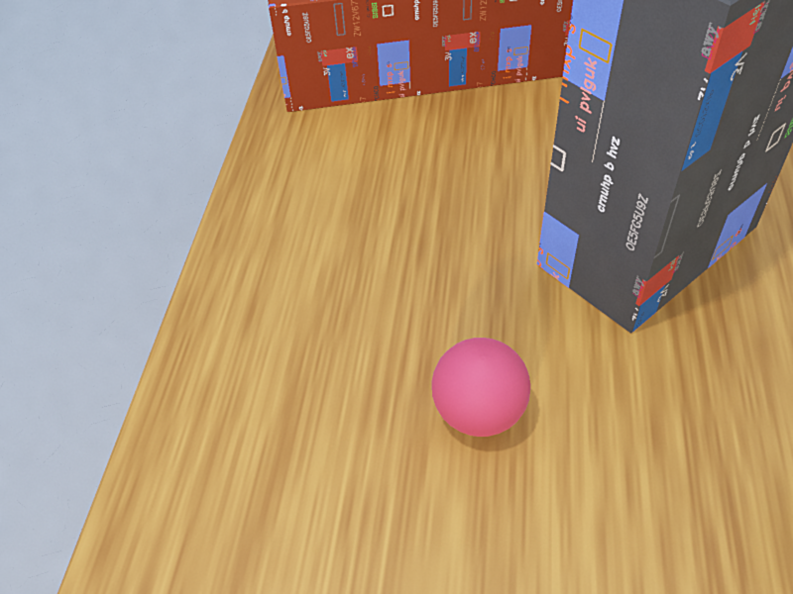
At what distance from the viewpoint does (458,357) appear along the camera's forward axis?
1.040 ft

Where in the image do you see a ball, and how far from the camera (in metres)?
(481, 386), 0.309 metres

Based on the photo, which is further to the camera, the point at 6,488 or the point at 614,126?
the point at 6,488

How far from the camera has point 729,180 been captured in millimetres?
334

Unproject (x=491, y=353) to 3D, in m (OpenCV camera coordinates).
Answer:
(0.037, 0.022, 0.315)

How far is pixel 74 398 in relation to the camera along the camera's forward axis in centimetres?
115.8

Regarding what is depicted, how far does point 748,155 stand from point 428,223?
15.4 cm

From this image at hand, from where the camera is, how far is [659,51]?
0.270 meters

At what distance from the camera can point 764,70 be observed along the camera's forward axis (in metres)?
0.290

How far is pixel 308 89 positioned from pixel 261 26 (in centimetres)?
138.2

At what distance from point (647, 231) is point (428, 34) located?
19.6 cm

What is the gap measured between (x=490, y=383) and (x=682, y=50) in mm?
134

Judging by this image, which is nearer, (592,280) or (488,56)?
(592,280)

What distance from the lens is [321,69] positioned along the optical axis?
0.460 m

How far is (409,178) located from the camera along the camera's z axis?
439mm

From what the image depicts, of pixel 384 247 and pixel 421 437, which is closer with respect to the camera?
pixel 421 437

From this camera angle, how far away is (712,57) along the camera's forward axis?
256mm

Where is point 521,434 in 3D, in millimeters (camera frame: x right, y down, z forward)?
(52, 57, 337)
